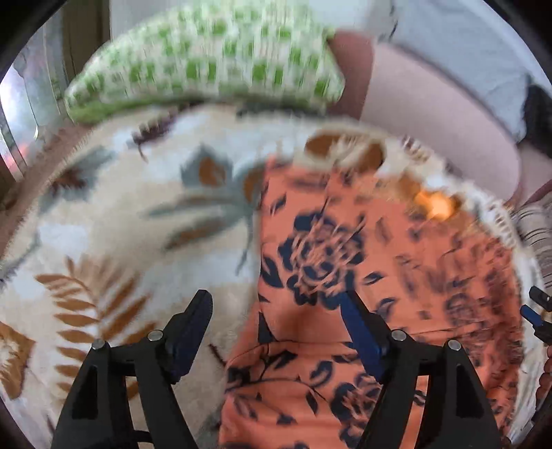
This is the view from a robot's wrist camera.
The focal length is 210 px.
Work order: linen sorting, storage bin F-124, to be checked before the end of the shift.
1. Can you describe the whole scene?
A cream fabric printed with brown and grey leaves covers a soft-looking surface, and a reddish-orange cloth with dark flowers lies on top of it. Behind them are a green-and-white pillow and a pinkish padded shape. Black gripper fingers reach in from the bottom of the view.
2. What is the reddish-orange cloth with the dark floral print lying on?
It is lying on a cream fabric with a leaf pattern.
3. Less than 600mm between the lens and the point at (431,110)?
yes
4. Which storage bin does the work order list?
Bin F-124
5. Not the pixel distance, the real one: how far is the green-and-white checked pillow at (206,65) from the point at (431,110)?
472mm
6. The green-and-white checked pillow at (206,65): less than 390mm from camera?
yes
7. Camera-to-point (105,313) range?
119mm
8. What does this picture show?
It shows a reddish-orange floral cloth spread on a leaf-patterned surface, with black gripper fingers in the foreground.
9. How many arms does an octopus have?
An octopus has eight arms.
